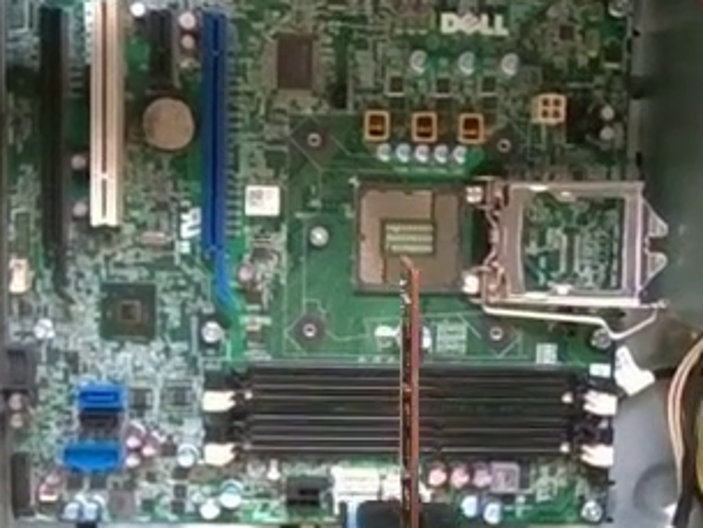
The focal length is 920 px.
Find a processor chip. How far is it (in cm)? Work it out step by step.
Position in the image: (408, 223)
Edge pixels: (359, 240), (461, 240)
Size in pixels = 461 - 359 = 102 px
True size: about 4.0 cm
Depth = focal length * true size / size in pixels = 920 * 4.0 / 102 = 36.1 cm
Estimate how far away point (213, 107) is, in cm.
34.9
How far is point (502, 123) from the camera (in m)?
0.361
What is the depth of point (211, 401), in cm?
35.0
